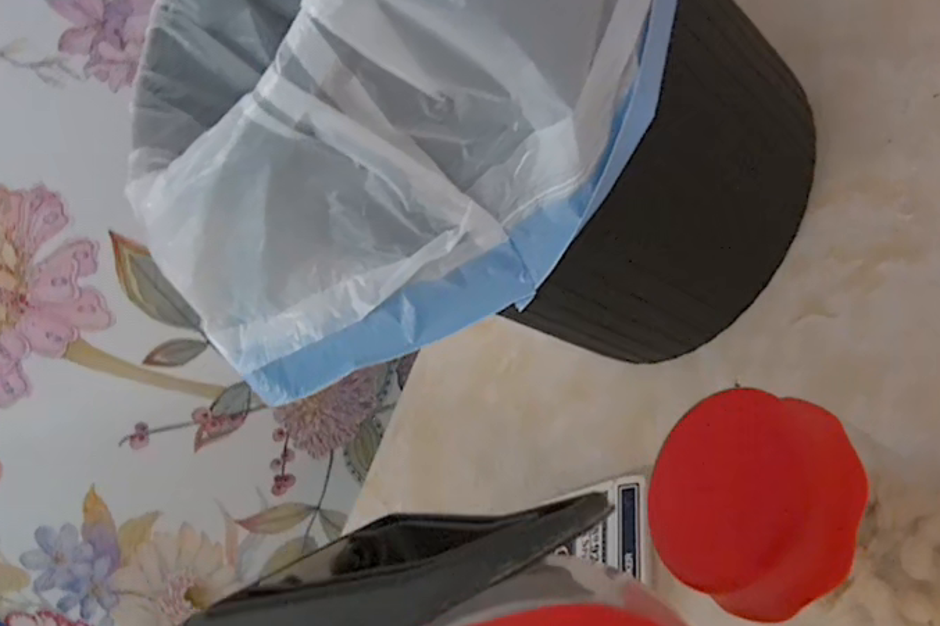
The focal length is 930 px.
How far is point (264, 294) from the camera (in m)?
0.377
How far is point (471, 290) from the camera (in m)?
0.385
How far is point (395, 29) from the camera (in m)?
0.307
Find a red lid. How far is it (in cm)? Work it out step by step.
Pixel: (758, 500)
Opposite edges: (652, 479), (858, 530)
Size in the image = √((858 − 652)² + (530 − 479)²) = 212 px
Real size ≈ 7.1 cm
Distance from the camera = focal length × real size ÷ size in the image = 930 × 7.1 ÷ 212 = 31.1 cm
